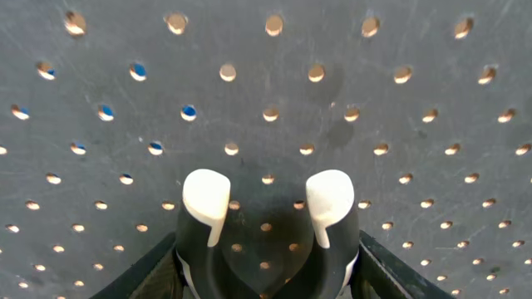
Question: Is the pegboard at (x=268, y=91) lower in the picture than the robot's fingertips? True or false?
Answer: False.

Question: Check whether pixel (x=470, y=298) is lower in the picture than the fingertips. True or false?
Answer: True.

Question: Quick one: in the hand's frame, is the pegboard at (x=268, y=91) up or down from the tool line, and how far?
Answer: Up by 54 mm.

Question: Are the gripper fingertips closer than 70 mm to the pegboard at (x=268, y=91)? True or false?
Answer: True.

